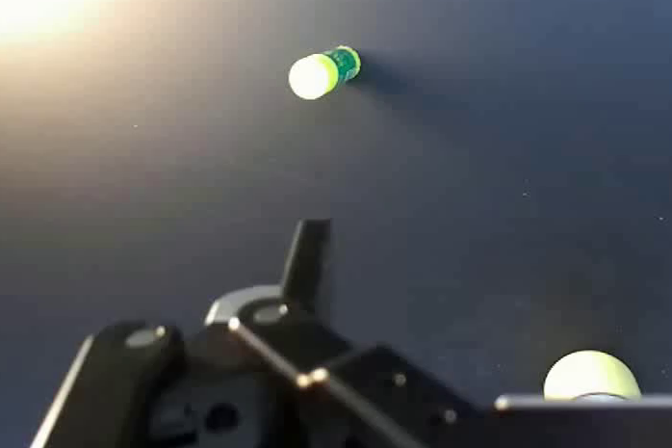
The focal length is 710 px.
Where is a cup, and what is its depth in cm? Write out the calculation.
Pixel: (580, 372)
Endpoints: (546, 375), (634, 375)
Span in the image = 634 - 546 = 88 px
Actual span ≈ 8.0 cm
Distance from the camera = focal length · actual span / span in the image = 710 · 8.0 / 88 = 64.5 cm
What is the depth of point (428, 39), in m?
0.622
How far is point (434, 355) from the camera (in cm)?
70.6
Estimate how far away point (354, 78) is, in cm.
64.3
